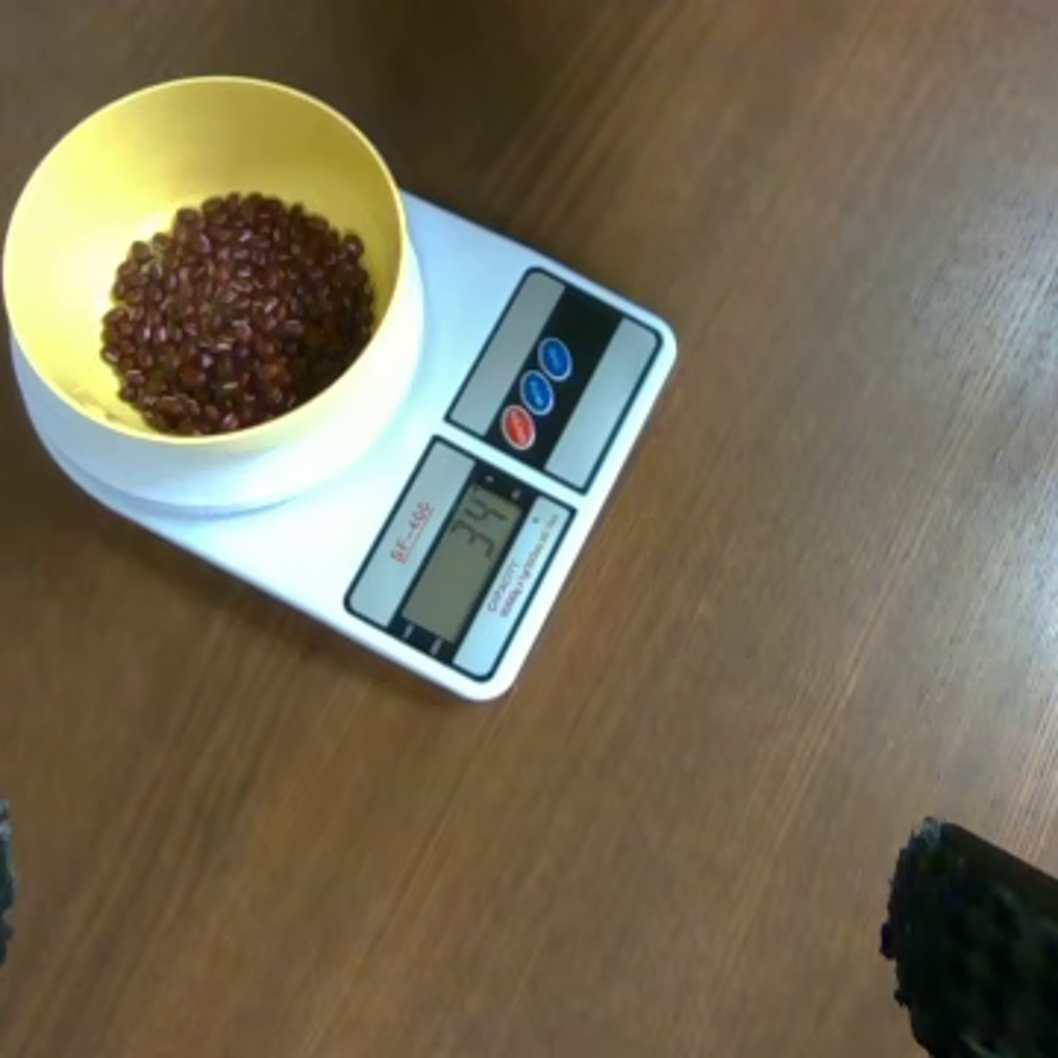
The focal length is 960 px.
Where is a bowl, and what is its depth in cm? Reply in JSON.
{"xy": [201, 136], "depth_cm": 31.0}
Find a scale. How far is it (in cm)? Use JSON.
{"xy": [421, 553], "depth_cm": 32.3}
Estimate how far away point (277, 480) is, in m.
0.313
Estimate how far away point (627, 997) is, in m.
0.307
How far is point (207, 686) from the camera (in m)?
0.334
